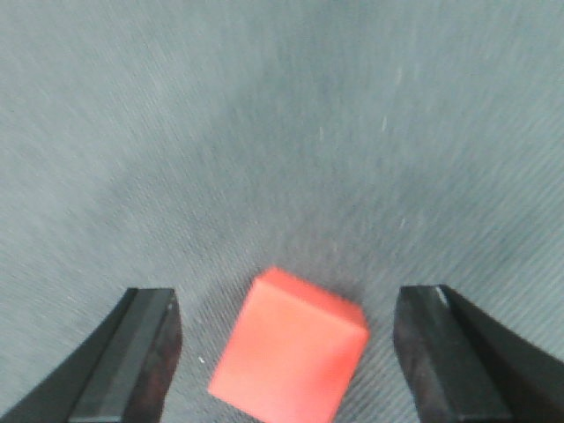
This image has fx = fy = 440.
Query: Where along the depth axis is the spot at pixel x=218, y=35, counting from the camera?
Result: 15.4cm.
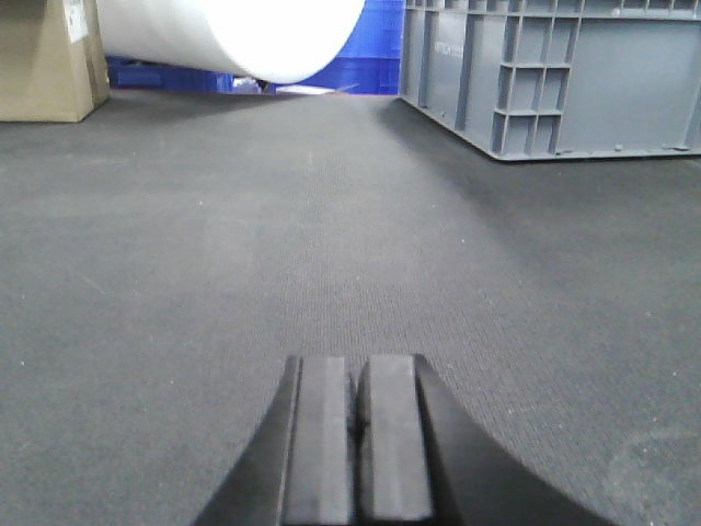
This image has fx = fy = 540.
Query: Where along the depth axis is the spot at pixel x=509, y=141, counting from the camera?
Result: 75.5cm.
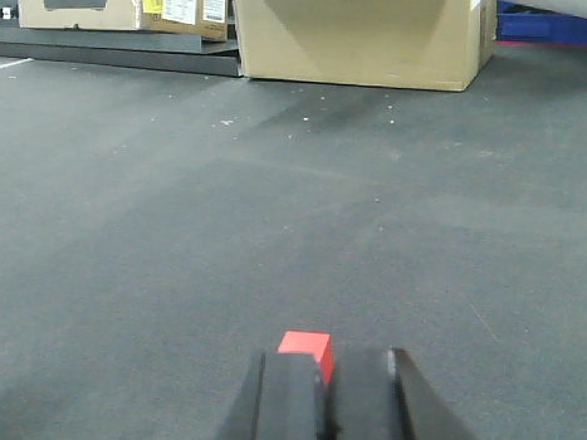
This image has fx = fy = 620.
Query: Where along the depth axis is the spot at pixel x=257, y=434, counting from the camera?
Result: 9.1cm.
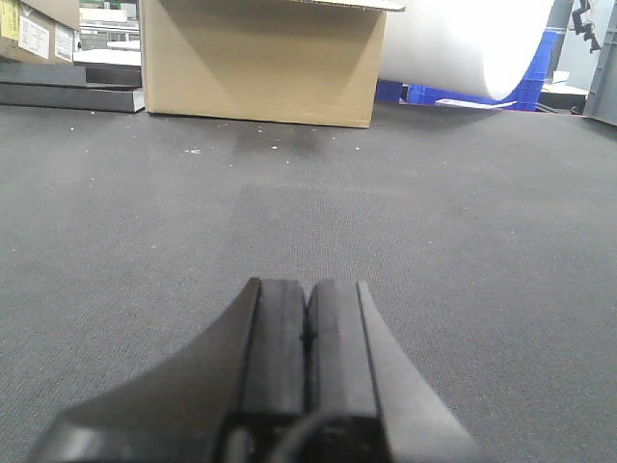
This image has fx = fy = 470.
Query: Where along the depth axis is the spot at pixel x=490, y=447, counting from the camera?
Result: 24.7cm.
